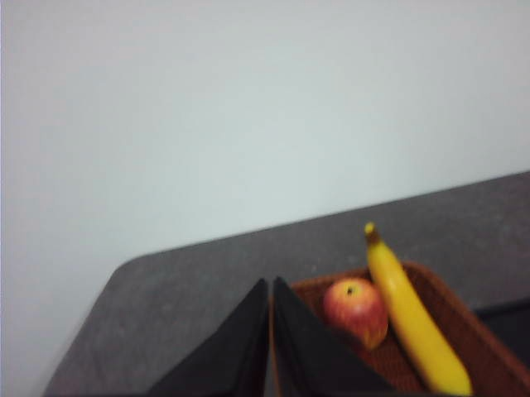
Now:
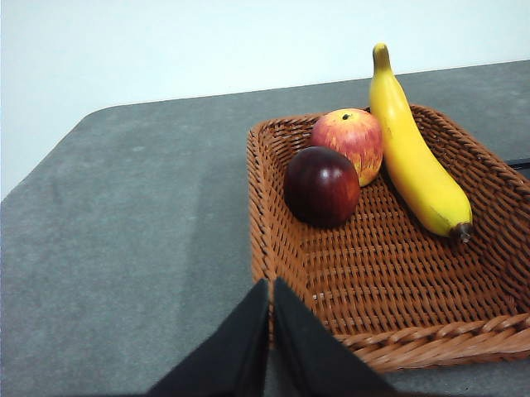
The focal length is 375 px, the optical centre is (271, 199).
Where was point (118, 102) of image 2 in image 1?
[143, 253]
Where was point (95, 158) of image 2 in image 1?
[129, 322]
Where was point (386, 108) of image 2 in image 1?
[385, 278]
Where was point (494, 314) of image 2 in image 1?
out of view
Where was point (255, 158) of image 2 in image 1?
hidden
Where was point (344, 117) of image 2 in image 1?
[349, 290]
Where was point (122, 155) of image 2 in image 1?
[153, 316]
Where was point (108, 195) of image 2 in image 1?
[144, 368]
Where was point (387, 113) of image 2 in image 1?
[386, 282]
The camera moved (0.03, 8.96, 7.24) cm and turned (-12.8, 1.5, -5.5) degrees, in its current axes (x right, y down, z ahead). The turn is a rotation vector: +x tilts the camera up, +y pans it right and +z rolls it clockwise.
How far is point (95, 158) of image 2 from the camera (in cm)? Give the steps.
In image 1: (129, 322)
Lens distortion: small
Corrected for the turn = (129, 322) rotated by (12.8, -1.5, 5.5) degrees = (117, 221)
Parallax in y = 221 - 158 = 63 px
Pixels from centre = 221 - 199 = 22 px
Depth = (focal length · move down - pixels from centre · move ahead) / parallax = (375 · 8.96 - 22 · 7.24) / 63 = (3360 - 159.28) / 63 = 3200.72 / 63 = 50.8 cm
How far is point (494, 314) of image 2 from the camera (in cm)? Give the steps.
In image 1: out of view, so can't triangulate
Depth by eye ≈ 23.8 cm
